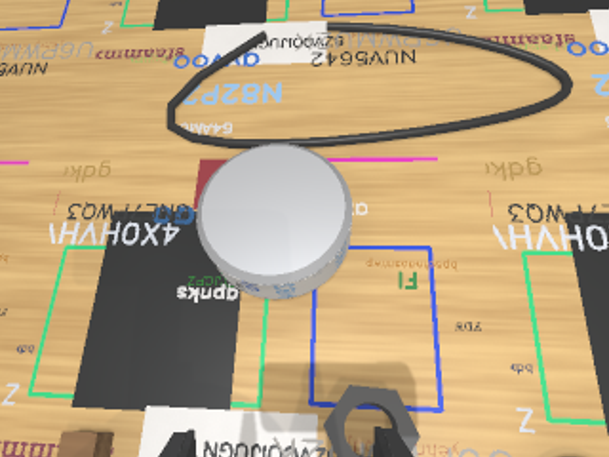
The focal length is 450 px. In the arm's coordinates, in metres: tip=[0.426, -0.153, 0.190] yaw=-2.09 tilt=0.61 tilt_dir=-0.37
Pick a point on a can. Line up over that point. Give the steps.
Can: pixel (276, 219)
Where the gripper would land if lowered vertically: (306, 436)
Offset right in the picture ≈ -0.010 m
Offset up in the picture ≈ 0.106 m
Picture right, in the arm's axes = (cos(yaw), sin(yaw)) = (cos(-2.09), sin(-2.09)) = (-0.496, -0.868)
Picture up, in the arm's axes = (-sin(yaw), cos(yaw)) = (0.868, -0.496)
Move = offset right * picture right + offset up * picture up = -0.010 * (-0.496, -0.868) + 0.106 * (0.868, -0.496) = (0.097, -0.044) m
Goal = tip + move = (0.426, -0.153) + (0.097, -0.044) = (0.523, -0.197) m
Length of the move = sqrt(0.097^2 + (-0.044)^2) = 0.107 m
Lined up before the move (within 0.02 m)? 0.107 >= 0.02, so no
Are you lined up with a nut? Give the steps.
Nut: pixel (368, 397)
Where the gripper would land if lowered vertically: (306, 436)
Offset right in the picture ≈ 0.032 m
Offset up in the picture ≈ 0.017 m
Picture right, in the arm's axes = (cos(yaw), sin(yaw)) = (cos(-2.09), sin(-2.09)) = (-0.496, -0.868)
Picture up, in the arm's axes = (-sin(yaw), cos(yaw)) = (0.868, -0.496)
Move = offset right * picture right + offset up * picture up = 0.032 * (-0.496, -0.868) + 0.017 * (0.868, -0.496) = (-0.001, -0.036) m
Goal = tip + move = (0.426, -0.153) + (-0.001, -0.036) = (0.425, -0.189) m
Length of the move = sqrt((-0.001)^2 + (-0.036)^2) = 0.036 m
Lined up (within 0.02 m)? 0.036 >= 0.02, so no
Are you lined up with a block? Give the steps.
Block: pixel (84, 452)
Where the gripper would land if lowered vertically: (306, 436)
Offset right in the picture ≈ -0.106 m
Offset up in the picture ≈ -0.005 m
Picture right, in the arm's axes = (cos(yaw), sin(yaw)) = (cos(-2.09), sin(-2.09)) = (-0.496, -0.868)
Picture up, in the arm's axes = (-sin(yaw), cos(yaw)) = (0.868, -0.496)
Move = offset right * picture right + offset up * picture up = -0.106 * (-0.496, -0.868) + (-0.005) * (0.868, -0.496) = (0.048, 0.094) m
Goal = tip + move = (0.426, -0.153) + (0.048, 0.094) = (0.474, -0.059) m
Length of the move = sqrt(0.048^2 + 0.094^2) = 0.106 m
Lined up (within 0.02 m)? 0.106 >= 0.02, so no
